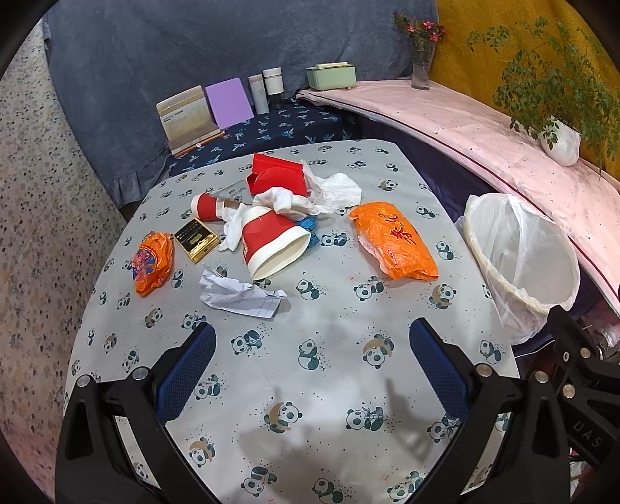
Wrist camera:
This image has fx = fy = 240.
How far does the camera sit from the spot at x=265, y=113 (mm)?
913 mm.
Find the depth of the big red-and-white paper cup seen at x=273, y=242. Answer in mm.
Depth: 286 mm.
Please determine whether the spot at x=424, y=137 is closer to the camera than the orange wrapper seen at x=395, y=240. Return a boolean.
False
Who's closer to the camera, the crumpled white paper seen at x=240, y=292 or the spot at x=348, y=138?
The crumpled white paper seen at x=240, y=292 is nearer the lens.
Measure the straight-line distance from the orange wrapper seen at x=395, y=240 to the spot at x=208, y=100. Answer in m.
About 0.979 m apart.
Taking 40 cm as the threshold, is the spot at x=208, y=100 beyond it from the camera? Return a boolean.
True
